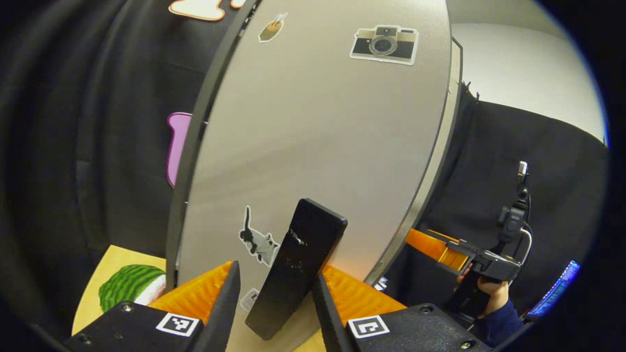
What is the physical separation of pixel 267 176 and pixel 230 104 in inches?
4.00

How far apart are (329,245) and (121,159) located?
2.046 ft

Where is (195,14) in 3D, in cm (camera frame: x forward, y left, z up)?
(41.5, 32.4, 54.8)

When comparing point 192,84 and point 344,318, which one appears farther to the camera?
point 192,84

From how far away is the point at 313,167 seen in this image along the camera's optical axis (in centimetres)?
14.4

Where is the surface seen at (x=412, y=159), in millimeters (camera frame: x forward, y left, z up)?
(107, -52, 9)

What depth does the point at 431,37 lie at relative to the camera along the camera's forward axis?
9.4 cm

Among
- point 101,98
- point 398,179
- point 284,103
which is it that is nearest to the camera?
point 398,179

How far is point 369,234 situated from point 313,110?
0.098 meters

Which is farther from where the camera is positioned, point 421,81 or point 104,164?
point 104,164

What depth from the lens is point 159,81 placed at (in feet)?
1.453

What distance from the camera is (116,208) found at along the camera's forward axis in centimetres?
44.9

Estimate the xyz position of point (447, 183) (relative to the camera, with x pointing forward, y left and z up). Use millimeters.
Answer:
(763, -539, -38)

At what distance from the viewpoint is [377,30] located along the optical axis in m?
0.114

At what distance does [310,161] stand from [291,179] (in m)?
0.021

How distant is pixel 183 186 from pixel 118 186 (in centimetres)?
43.2

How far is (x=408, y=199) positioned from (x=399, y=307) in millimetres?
63

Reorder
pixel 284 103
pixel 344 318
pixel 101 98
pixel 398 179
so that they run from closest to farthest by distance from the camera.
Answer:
pixel 344 318, pixel 398 179, pixel 284 103, pixel 101 98

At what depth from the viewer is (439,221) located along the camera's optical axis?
0.774 meters

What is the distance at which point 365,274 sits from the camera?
0.118 metres

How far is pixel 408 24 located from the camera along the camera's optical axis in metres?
0.100

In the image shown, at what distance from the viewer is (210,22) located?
1.464 feet

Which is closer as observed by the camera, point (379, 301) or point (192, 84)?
point (379, 301)
